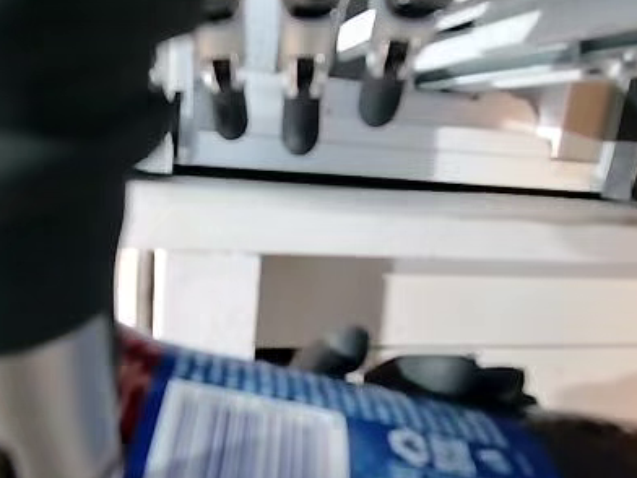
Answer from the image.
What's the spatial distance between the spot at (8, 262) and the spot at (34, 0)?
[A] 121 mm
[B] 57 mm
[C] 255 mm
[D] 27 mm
[D] 27 mm
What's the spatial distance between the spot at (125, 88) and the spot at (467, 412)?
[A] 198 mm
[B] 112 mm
[B] 112 mm
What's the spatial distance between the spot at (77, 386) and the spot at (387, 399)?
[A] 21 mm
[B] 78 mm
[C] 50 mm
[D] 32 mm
[B] 78 mm
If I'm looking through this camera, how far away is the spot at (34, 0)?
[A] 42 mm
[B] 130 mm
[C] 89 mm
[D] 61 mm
[A] 42 mm
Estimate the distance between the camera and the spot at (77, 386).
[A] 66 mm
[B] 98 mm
[A] 66 mm
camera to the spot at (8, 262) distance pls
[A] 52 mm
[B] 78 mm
[A] 52 mm
